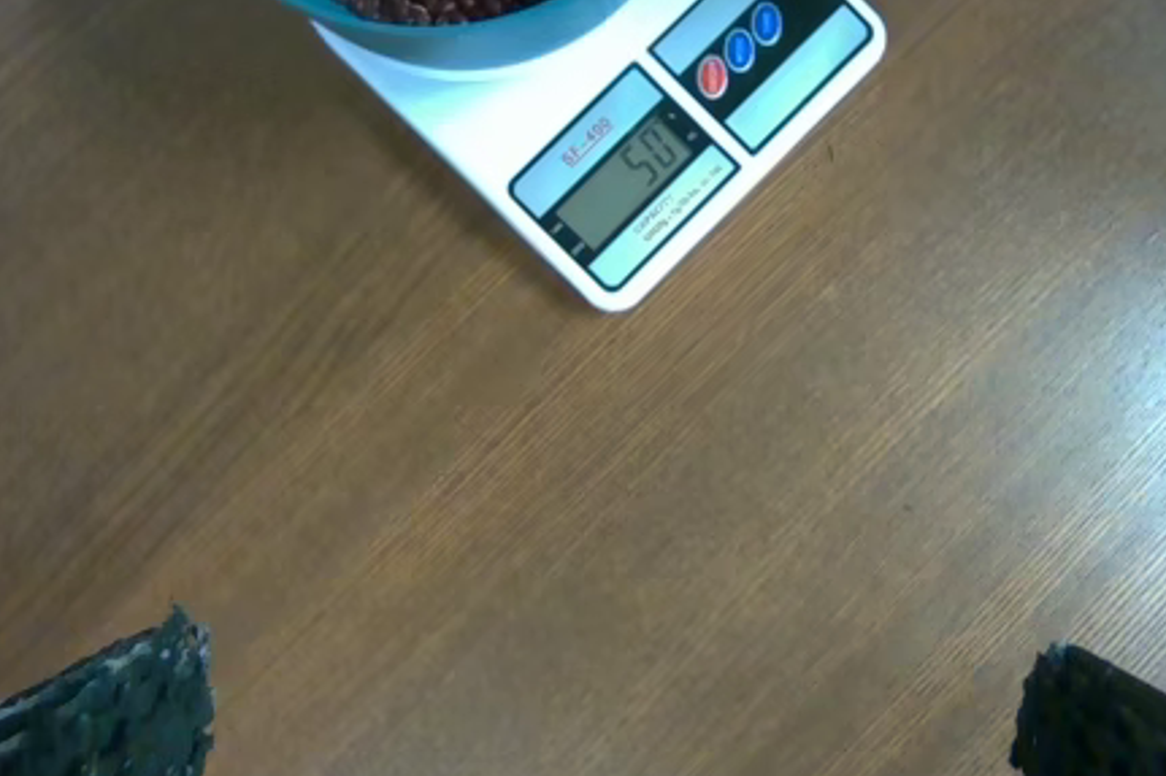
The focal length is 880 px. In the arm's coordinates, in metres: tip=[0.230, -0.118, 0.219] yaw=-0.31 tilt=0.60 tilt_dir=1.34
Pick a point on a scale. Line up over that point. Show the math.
Scale: at (618, 139)
Spot straight below the gripper: (658, 555)
Offset right in the image: about -0.015 m
Offset up in the image: about 0.152 m
Image right, in the arm's axes = (cos(yaw), sin(yaw)) = (cos(-0.31), sin(-0.31)) = (0.952, -0.305)
Image up, in the arm's axes = (-sin(yaw), cos(yaw)) = (0.305, 0.952)
Move = offset right * image right + offset up * image up = -0.015 * (0.952, -0.305) + 0.152 * (0.305, 0.952) = (0.032, 0.149) m
Goal = tip + move = (0.230, -0.118) + (0.032, 0.149) = (0.262, 0.031) m
Length of the move = sqrt(0.032^2 + 0.149^2) = 0.152 m
Lined up to begin with (within 0.02 m)? 0.152 >= 0.02, so no
